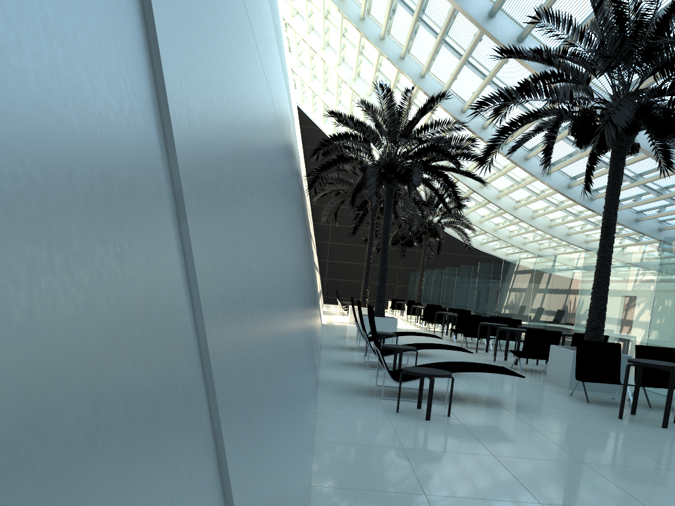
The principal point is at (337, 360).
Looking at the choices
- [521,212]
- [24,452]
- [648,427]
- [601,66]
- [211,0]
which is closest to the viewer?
[24,452]

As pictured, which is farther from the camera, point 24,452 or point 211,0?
point 211,0

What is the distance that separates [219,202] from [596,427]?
6.21 m

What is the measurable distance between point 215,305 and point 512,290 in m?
17.6

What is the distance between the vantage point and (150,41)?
123 cm

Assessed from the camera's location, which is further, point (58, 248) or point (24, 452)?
point (58, 248)

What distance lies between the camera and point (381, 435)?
554 centimetres

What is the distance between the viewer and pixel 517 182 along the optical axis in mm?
24158

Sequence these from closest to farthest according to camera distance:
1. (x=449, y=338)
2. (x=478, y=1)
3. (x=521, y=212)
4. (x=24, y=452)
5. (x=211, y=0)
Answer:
(x=24, y=452) < (x=211, y=0) < (x=478, y=1) < (x=449, y=338) < (x=521, y=212)

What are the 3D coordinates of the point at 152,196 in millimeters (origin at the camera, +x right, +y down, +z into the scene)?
(-355, -314, 1105)

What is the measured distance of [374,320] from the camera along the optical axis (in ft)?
23.6

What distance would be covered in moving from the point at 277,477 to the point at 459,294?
22208 millimetres

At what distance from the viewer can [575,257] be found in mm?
13823

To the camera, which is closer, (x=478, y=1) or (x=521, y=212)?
(x=478, y=1)

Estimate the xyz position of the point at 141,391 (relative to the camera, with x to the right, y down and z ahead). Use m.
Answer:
(-0.31, 0.05, 0.90)

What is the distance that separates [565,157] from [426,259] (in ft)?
65.8

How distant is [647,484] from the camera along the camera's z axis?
4.71m

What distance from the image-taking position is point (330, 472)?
14.1ft

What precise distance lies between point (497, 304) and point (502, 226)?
1365 cm

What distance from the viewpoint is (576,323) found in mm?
12400

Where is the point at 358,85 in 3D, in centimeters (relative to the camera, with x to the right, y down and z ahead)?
(95, -1256, 2628)

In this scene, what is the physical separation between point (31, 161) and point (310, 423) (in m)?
4.42

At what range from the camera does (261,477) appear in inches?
72.8
